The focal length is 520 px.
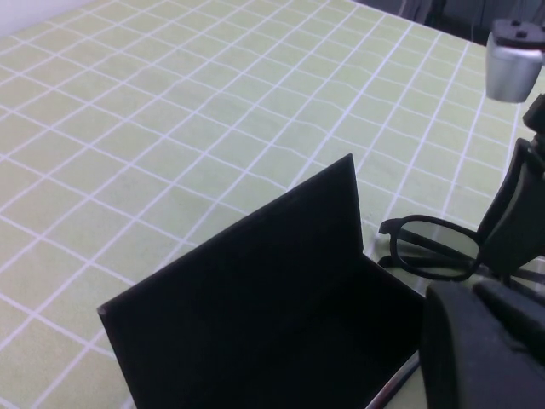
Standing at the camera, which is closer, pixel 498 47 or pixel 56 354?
pixel 498 47

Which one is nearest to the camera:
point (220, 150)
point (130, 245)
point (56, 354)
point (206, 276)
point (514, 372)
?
point (514, 372)

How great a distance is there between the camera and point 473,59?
0.638m

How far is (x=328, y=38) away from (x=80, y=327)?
1.510ft

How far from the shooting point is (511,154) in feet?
1.634

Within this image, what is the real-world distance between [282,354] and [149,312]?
104 mm

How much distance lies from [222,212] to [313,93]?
0.672 feet

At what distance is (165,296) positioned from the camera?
0.727ft

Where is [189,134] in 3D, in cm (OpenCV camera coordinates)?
(-6.9, -7.0, 44.3)

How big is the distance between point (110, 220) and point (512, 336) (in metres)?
0.312

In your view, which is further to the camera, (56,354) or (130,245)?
(130,245)

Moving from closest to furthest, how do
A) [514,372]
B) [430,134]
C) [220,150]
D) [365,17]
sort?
[514,372] → [220,150] → [430,134] → [365,17]

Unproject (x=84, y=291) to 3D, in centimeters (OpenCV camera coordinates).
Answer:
(-11.2, 4.6, 31.5)

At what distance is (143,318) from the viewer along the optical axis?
8.50 inches

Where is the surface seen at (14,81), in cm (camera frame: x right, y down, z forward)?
(-22.4, -11.9, 45.8)

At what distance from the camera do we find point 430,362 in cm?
10.4

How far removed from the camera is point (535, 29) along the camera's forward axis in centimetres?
25.1

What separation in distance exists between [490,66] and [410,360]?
165 millimetres

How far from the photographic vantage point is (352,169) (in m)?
0.296

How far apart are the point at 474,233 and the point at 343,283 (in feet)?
0.436

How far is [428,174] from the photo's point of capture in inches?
17.94

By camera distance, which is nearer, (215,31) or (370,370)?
(370,370)

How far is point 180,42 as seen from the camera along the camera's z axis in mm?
556
